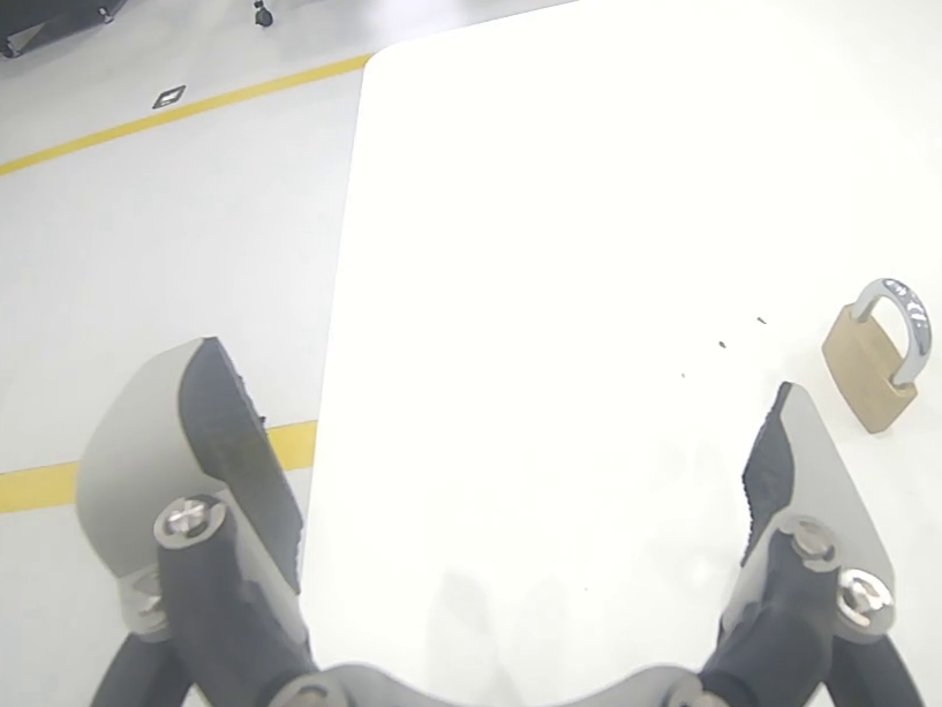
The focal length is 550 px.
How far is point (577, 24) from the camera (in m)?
0.44
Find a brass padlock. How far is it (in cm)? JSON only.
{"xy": [872, 368], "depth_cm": 21.3}
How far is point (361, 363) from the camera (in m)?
0.30
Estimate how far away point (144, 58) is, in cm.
256.7
